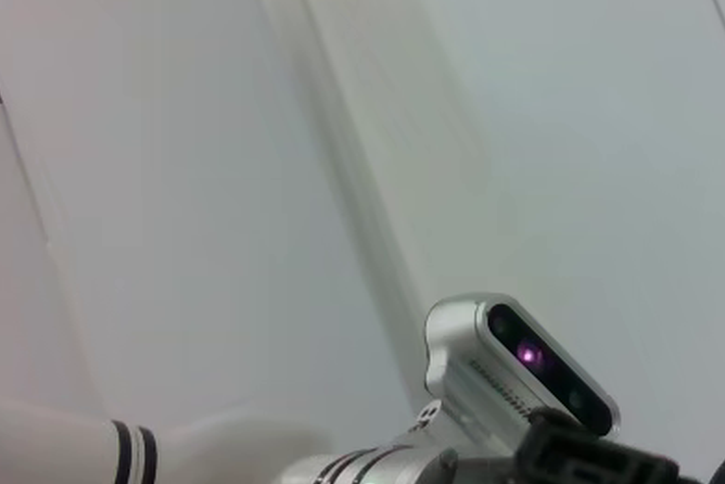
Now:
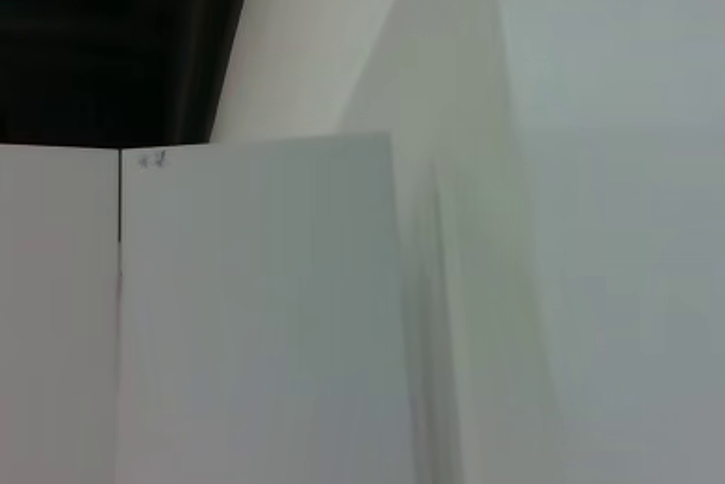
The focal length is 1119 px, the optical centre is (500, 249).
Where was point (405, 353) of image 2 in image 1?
[299, 122]
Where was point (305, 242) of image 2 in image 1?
[174, 38]
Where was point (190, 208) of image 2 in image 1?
[50, 29]
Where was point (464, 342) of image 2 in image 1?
[357, 92]
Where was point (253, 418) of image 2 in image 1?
[174, 212]
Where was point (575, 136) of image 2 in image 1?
out of view
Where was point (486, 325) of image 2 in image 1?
[377, 68]
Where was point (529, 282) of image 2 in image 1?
[411, 12]
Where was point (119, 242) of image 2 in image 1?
out of view
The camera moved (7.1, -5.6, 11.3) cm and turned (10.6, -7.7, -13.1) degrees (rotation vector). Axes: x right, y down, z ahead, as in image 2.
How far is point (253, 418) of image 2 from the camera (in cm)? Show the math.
Match in image 1: (174, 212)
Lens distortion: small
With the camera's turn undone = (174, 212) rotated by (-10.6, 7.7, 13.1) degrees = (323, 362)
Disparity in x = 323 - 253 = 70 px
Pixels from centre = 323 - 500 = -177 px
Depth = (focal length · move right - pixels from centre · move ahead) / disparity = (1119 · 7.1 - (-177) · 11.3) / 70 = (7944.9 - (-2000.1)) / 70 = 9945 / 70 = 142.1 cm
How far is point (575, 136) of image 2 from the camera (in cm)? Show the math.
Match in image 1: out of view, so can't triangulate
Depth ≈ 93.6 cm
